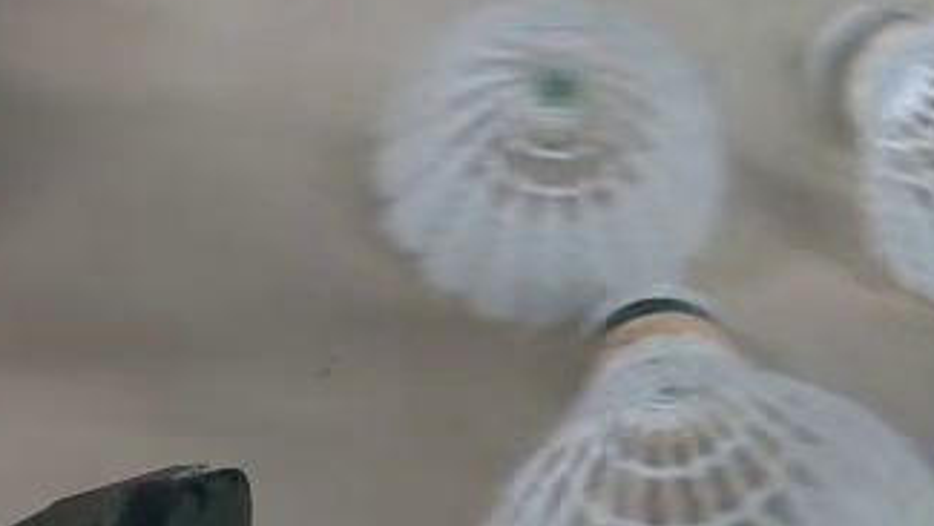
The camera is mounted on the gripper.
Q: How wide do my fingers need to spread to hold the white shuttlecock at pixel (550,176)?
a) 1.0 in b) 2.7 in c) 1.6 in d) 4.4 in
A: b) 2.7 in
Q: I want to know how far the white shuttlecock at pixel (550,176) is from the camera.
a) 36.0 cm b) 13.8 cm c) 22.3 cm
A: c) 22.3 cm
